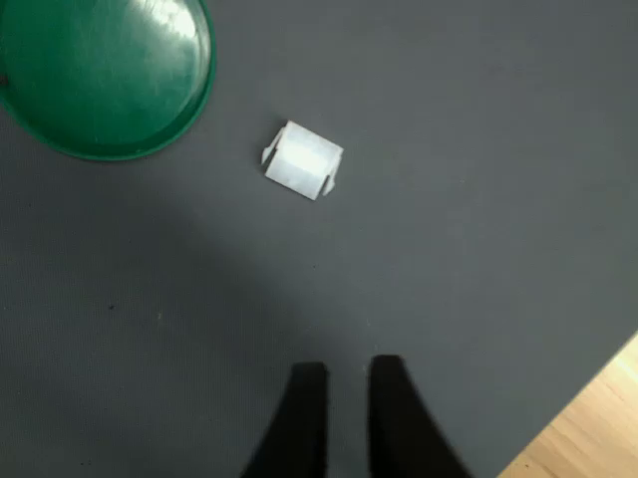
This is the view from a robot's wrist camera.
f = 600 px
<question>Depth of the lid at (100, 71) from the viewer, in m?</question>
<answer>0.239 m.</answer>
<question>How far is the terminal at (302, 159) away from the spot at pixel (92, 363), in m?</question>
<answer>0.127 m.</answer>
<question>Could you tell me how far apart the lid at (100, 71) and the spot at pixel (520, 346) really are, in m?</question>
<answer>0.215 m.</answer>
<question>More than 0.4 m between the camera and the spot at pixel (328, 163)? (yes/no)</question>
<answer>No.</answer>
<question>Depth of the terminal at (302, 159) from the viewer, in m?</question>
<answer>0.243 m.</answer>
